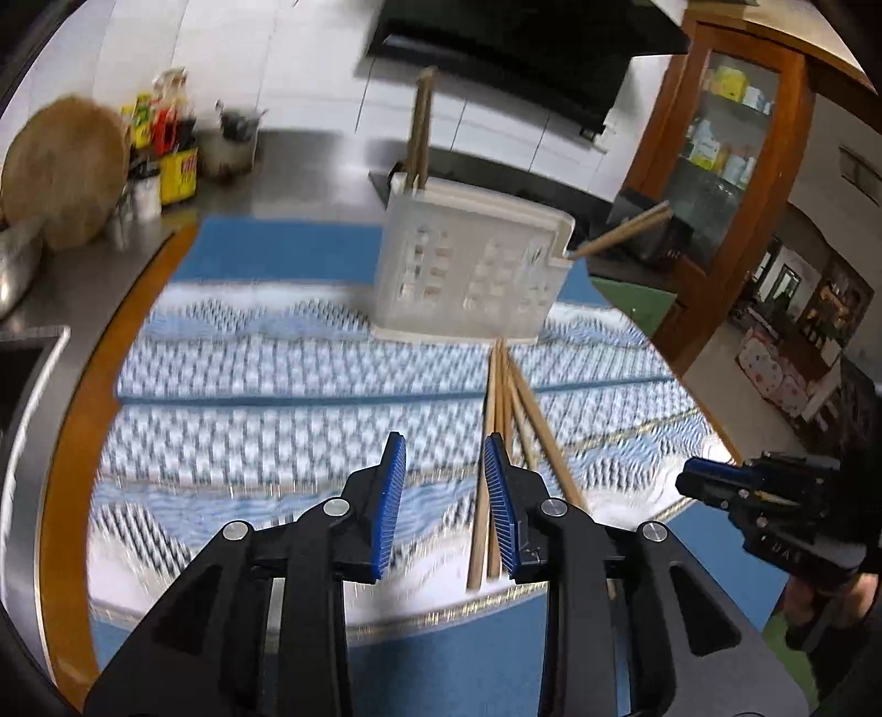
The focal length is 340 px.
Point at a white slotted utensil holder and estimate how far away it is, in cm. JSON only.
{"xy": [469, 265], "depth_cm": 29.0}
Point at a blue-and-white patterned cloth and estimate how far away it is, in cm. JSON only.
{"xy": [276, 375], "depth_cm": 25.2}
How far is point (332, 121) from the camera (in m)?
0.81
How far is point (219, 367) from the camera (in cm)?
23.8
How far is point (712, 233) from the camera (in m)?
0.97
